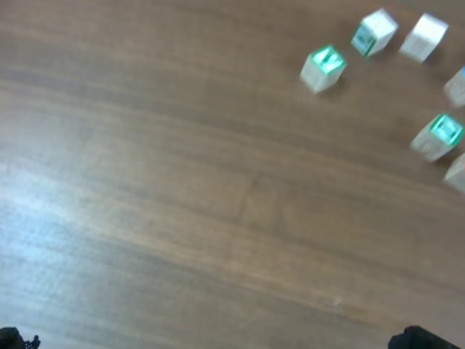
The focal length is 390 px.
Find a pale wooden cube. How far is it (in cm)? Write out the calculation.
Position in the image: (424, 37)
Edge pixels: (412, 30), (436, 46)
Size in the image = √((436 - 412)² + (46 - 30)²) = 29 px
True size ≈ 3.1 cm
Depth = focal length × true size / size in the image = 390 × 3.1 / 29 = 41.7 cm
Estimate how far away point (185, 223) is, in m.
0.35
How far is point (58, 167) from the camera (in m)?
0.36
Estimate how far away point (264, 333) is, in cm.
32.7
